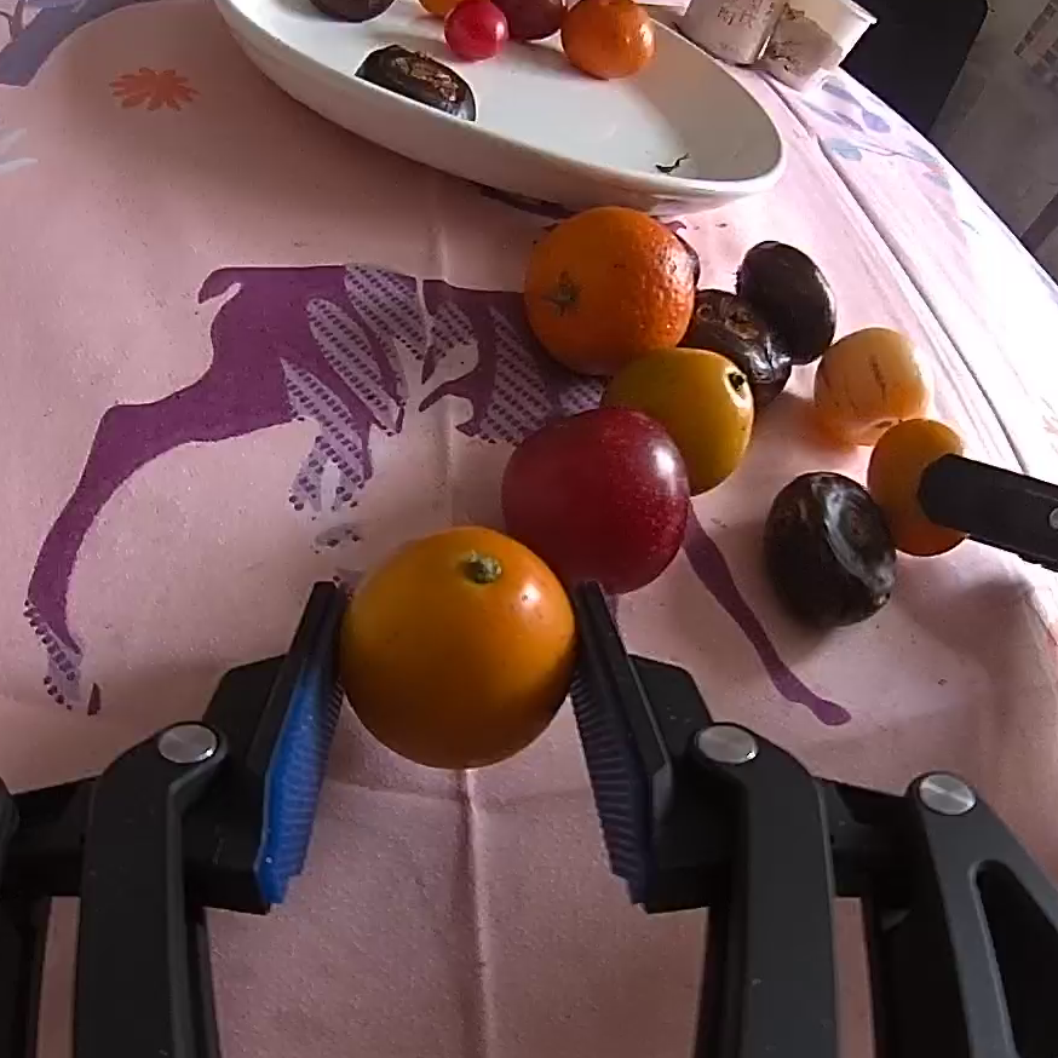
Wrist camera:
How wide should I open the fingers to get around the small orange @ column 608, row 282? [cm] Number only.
4.4
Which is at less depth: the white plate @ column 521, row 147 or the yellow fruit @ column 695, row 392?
yellow fruit
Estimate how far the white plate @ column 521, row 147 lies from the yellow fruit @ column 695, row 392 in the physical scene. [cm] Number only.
8.6
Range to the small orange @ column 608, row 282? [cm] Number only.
17.7
